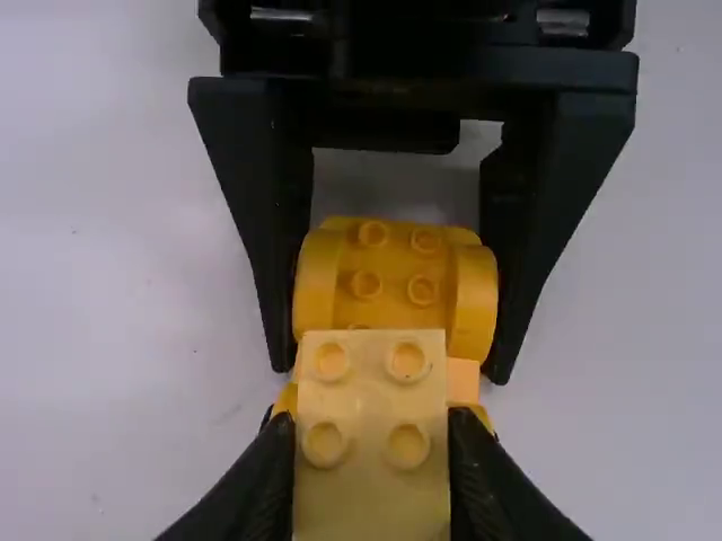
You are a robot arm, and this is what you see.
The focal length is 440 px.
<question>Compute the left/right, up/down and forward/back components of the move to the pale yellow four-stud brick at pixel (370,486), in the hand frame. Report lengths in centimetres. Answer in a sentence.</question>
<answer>The end effector reaches the pale yellow four-stud brick at pixel (370,486) with its fingertips after moving 0.1 centimeters left, 0.1 centimeters down and 1.2 centimeters back.</answer>
